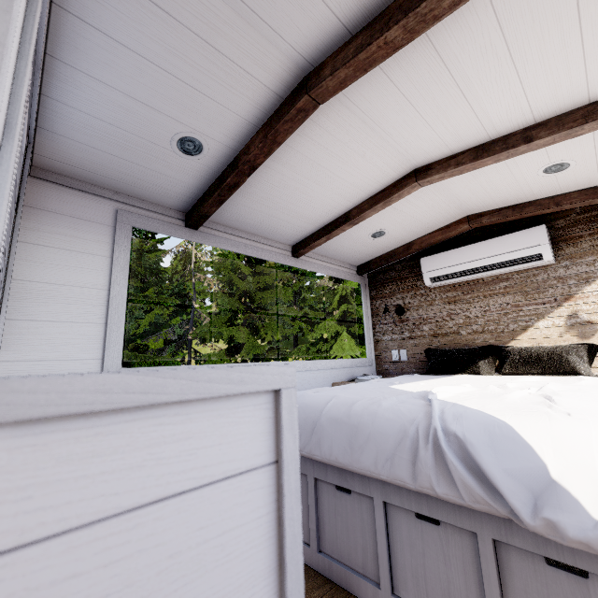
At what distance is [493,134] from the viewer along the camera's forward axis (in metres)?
1.82

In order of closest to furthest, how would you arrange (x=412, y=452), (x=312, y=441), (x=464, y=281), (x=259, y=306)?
(x=412, y=452), (x=312, y=441), (x=464, y=281), (x=259, y=306)

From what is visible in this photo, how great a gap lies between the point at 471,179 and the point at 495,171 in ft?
0.55

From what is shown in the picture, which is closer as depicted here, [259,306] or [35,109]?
[35,109]

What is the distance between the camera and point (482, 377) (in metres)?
2.59

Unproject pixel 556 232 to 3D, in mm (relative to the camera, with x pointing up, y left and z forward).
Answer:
(602, -2319, 2693)

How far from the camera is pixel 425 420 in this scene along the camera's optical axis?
1152mm

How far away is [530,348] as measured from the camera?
264 centimetres

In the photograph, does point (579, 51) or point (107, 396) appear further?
point (579, 51)

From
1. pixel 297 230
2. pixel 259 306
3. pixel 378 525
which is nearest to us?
pixel 378 525

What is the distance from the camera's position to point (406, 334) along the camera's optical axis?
361 centimetres

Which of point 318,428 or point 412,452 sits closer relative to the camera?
point 412,452

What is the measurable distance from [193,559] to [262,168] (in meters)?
2.05

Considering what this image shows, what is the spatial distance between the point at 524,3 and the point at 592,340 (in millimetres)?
2515

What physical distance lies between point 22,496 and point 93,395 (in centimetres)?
10

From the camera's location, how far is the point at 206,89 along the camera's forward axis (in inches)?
57.8

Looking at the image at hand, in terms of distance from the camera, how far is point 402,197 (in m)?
2.38

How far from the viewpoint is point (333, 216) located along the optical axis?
8.91 feet

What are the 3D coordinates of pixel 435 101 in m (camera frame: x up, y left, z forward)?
(1.05, -0.73, 1.59)

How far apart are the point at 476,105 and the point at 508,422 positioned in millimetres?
1595

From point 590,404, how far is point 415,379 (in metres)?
1.37

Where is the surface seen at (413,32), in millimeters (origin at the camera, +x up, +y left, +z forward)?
(1005, -431, 1127)

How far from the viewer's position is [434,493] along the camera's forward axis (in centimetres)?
104
